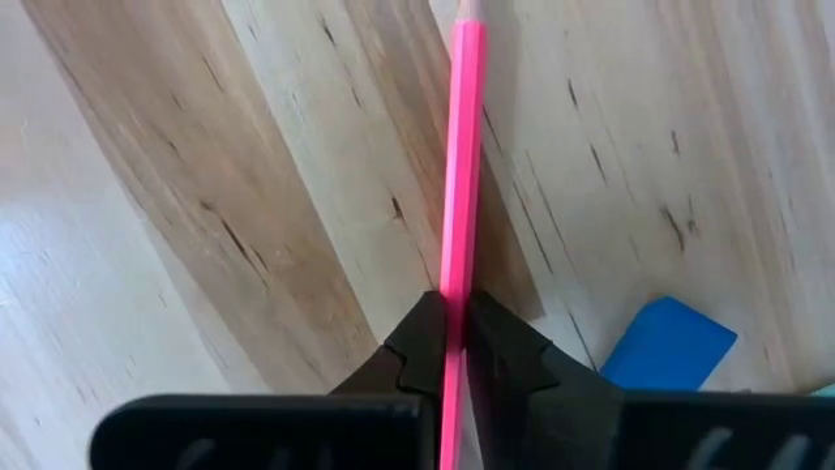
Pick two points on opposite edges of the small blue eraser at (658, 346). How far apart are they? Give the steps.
Real size ≈ 2.3 cm
Edge pixels: (629, 327), (706, 379)
Size in the image = sqrt((706 - 629)^2 + (379 - 327)^2) = 93 px
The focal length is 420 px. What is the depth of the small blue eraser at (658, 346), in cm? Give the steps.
Depth = focal length * real size / size in the image = 420 * 2.3 / 93 = 10.4 cm
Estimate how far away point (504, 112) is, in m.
0.10
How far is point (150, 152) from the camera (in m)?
0.10
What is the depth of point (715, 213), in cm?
10.2
